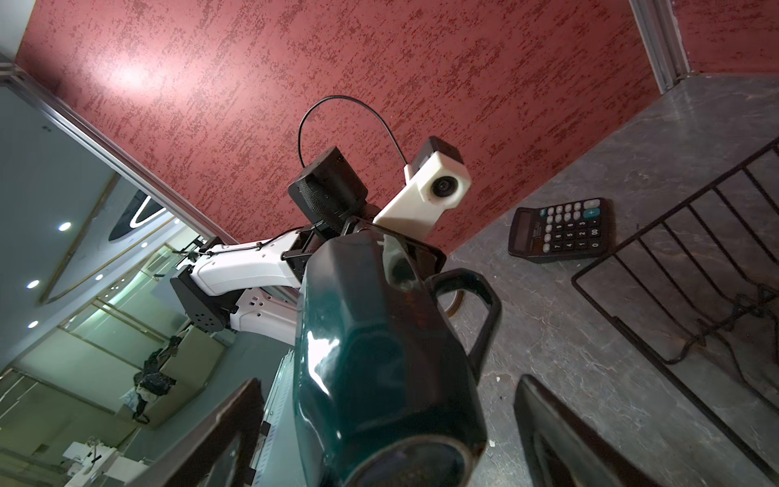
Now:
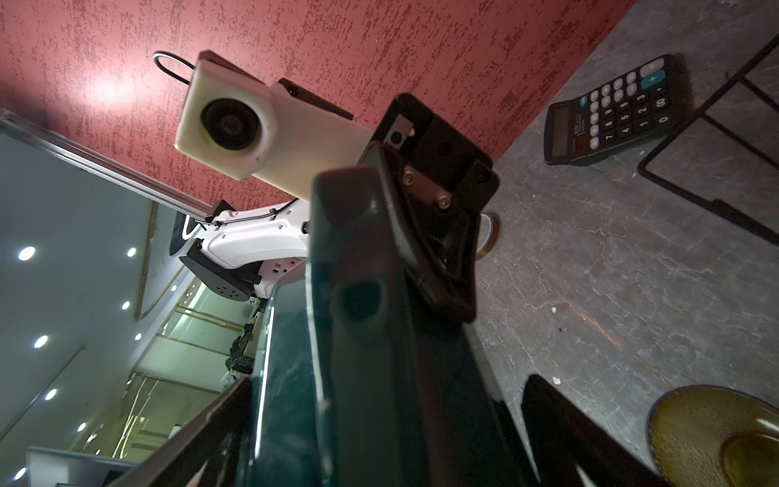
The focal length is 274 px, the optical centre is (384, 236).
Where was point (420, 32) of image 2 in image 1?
[427, 121]
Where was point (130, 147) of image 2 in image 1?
[135, 135]
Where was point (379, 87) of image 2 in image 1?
[384, 152]
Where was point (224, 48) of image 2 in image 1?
[260, 82]
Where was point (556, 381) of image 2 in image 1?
[492, 444]
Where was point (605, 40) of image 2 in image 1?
[563, 171]
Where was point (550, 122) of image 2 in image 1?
[516, 221]
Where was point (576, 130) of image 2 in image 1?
[534, 233]
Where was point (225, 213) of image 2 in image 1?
moved
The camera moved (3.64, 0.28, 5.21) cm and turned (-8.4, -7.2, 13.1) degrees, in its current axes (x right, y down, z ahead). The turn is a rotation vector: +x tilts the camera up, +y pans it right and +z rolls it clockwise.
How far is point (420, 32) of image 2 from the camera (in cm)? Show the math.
In image 1: (427, 121)
Lens distortion: small, but non-square pixels can throw off triangulation
Depth ≈ 51.2 cm
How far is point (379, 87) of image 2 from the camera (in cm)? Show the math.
In image 1: (384, 152)
Lens distortion: small, but non-square pixels can throw off triangulation
Depth ≈ 56.5 cm
